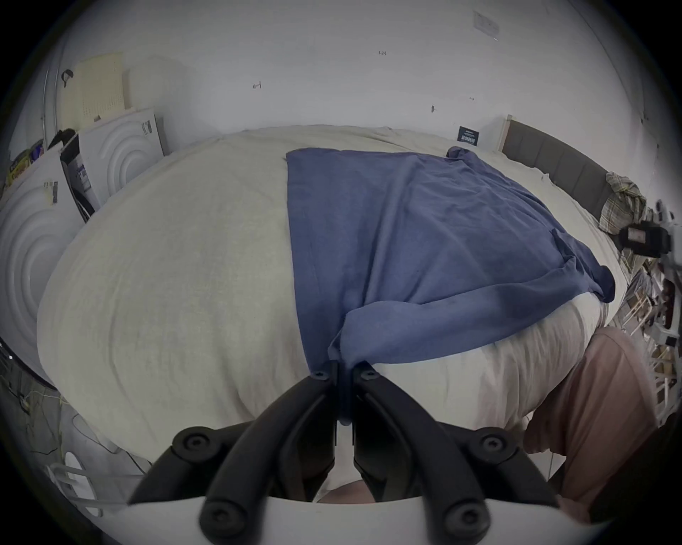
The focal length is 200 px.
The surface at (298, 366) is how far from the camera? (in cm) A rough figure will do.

12 centimeters.

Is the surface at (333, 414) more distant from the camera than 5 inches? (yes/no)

No.

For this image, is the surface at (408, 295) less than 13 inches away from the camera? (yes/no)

Yes.

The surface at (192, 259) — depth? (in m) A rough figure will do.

0.17 meters.

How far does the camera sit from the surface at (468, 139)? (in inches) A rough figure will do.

38 inches.

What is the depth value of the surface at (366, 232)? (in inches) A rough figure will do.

8 inches.

